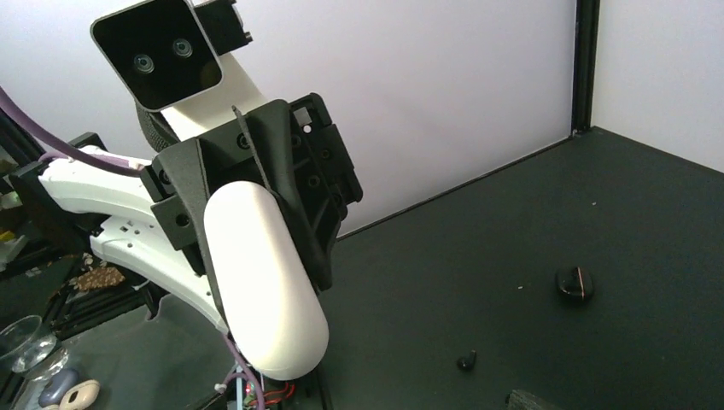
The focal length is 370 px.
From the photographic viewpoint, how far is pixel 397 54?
658 millimetres

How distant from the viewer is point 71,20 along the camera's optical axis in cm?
51.9

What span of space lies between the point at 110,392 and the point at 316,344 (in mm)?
682

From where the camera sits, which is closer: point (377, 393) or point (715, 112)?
point (377, 393)

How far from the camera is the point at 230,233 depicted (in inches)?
4.33

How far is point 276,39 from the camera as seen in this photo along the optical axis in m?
0.590

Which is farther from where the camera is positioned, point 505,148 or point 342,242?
point 505,148

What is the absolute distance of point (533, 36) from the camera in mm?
722

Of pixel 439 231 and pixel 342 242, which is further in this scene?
pixel 342 242

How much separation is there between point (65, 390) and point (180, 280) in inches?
15.38

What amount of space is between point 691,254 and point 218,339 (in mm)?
720

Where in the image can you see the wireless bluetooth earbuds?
(465, 361)

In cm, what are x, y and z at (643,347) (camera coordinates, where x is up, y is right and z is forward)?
(-16.4, 33.1, 42.4)

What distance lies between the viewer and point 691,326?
42.7 centimetres

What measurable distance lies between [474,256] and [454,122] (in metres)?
0.296

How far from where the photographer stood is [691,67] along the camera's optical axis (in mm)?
592

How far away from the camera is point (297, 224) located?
13.0 cm

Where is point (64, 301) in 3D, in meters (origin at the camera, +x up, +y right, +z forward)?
(-0.222, -0.682, 0.850)
